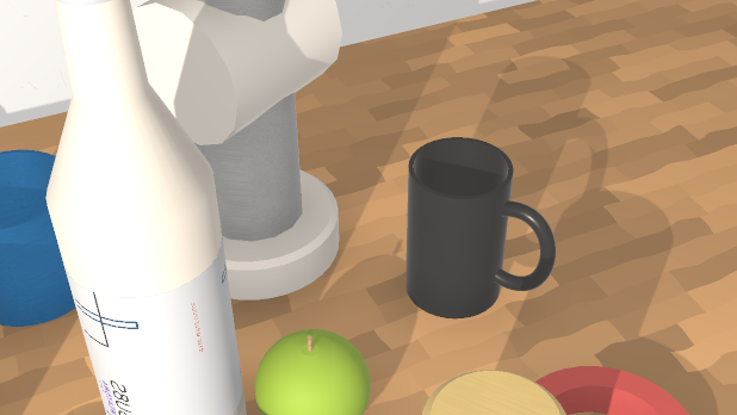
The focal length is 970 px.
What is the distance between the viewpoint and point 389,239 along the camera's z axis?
2.313 ft

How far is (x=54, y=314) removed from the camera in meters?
0.641

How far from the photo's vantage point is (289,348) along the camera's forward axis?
540 mm

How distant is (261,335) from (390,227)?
0.139 metres

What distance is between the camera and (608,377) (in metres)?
0.568

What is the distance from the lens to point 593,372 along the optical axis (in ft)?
1.874

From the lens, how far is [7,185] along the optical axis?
664mm

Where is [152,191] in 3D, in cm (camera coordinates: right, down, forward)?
(-9.3, -0.7, 42.0)

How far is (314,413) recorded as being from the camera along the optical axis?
524mm

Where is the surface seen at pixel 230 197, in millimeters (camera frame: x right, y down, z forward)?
(-89, -6, 629)

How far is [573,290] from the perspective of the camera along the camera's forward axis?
661 millimetres

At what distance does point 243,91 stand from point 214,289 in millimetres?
130

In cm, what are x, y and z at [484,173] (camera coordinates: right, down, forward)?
(7.6, -2.2, 63.5)

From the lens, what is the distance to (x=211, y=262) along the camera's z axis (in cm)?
46.1
